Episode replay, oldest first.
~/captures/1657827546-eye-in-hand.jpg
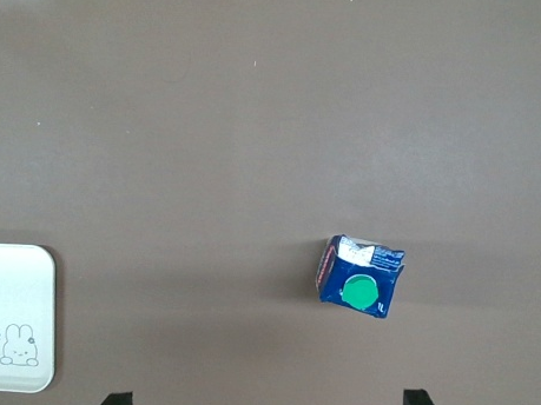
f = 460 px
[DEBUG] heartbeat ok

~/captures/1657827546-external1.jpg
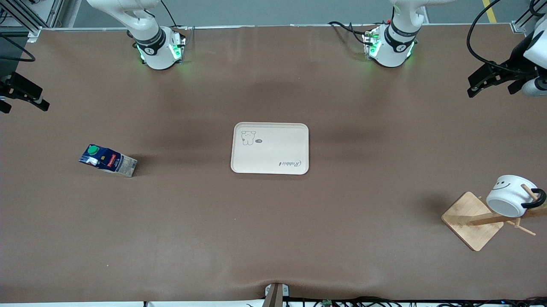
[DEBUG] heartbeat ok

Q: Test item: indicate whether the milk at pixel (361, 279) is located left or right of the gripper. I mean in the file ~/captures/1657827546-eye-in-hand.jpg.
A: right
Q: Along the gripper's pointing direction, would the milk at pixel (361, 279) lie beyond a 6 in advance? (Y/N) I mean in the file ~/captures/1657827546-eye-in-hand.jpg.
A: Y
